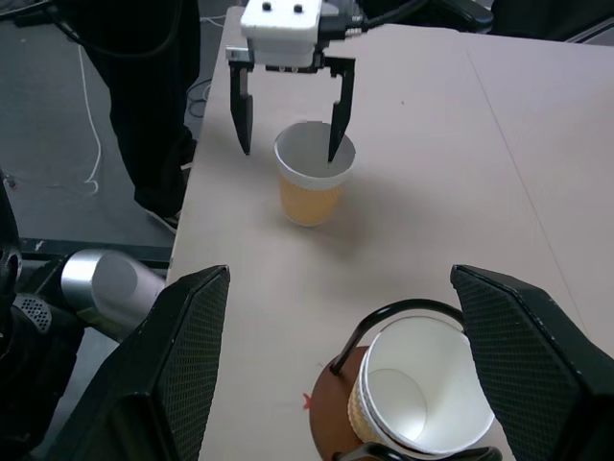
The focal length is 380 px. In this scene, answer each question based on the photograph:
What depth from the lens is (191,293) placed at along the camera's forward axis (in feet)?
0.258

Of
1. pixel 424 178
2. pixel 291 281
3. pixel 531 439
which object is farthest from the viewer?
pixel 424 178

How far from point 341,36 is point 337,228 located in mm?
187

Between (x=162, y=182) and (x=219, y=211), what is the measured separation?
0.689 m

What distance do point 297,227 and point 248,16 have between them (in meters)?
0.199

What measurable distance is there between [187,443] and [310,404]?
0.247 m

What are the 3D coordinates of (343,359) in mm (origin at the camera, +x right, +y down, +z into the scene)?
(31, 95, 277)

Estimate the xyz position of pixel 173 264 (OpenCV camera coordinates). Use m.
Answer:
(-0.121, 0.032, 0.353)

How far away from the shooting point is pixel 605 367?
0.061 metres

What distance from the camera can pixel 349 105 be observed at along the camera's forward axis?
29.9 centimetres

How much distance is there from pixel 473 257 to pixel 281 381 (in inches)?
9.00

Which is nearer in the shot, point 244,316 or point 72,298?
point 244,316

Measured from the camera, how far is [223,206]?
1.286ft

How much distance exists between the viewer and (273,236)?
0.377 metres

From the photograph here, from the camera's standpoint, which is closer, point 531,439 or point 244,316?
point 531,439

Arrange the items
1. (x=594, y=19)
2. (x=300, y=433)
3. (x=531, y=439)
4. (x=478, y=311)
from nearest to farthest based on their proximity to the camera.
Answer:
(x=531, y=439)
(x=478, y=311)
(x=300, y=433)
(x=594, y=19)

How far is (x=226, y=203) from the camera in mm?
396

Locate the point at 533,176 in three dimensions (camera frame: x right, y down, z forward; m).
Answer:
(0.285, -0.066, 0.461)

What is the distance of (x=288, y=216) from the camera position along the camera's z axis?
0.384 meters

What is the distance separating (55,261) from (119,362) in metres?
0.477

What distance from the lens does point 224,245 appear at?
0.368m

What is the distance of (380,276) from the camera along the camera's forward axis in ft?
1.188

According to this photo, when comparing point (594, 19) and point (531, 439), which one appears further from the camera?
point (594, 19)
